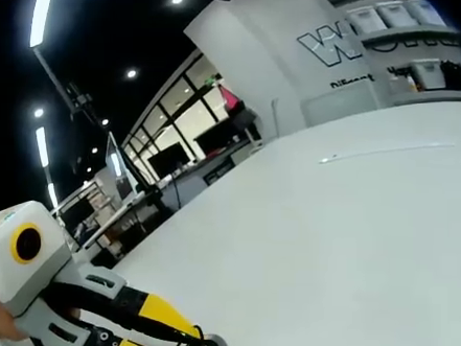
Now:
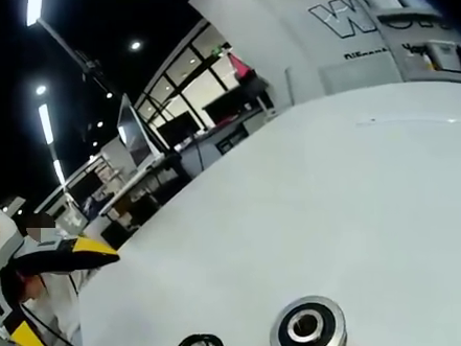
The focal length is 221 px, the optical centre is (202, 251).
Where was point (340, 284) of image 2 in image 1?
[251, 322]
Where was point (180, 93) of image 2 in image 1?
[173, 123]
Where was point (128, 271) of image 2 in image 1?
hidden
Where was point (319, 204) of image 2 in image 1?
[258, 248]
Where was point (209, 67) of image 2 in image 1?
[201, 97]
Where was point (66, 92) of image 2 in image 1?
[63, 116]
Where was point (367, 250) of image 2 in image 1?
[283, 292]
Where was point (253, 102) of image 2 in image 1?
[241, 134]
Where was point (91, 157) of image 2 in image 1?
[85, 182]
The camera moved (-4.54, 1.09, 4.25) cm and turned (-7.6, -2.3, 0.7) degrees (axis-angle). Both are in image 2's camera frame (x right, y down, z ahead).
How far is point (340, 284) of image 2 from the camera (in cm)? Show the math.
In image 1: (251, 322)
Lens distortion: too large to triangulate
Estimated depth: about 12.4 cm
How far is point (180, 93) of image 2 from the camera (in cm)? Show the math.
In image 1: (173, 123)
Lens distortion: too large to triangulate
Estimated depth: about 329.5 cm
